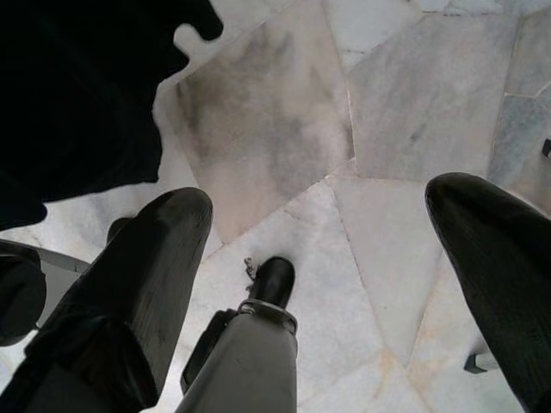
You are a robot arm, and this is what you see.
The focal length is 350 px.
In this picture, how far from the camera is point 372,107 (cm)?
Roughly 61.6 centimetres from the viewpoint.
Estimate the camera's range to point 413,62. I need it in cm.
It's about 61.3 centimetres away.
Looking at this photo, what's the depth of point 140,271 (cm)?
6.2 centimetres.
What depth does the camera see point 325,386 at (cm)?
62.8 centimetres.
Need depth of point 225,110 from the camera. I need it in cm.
It's roughly 63.3 centimetres from the lens.
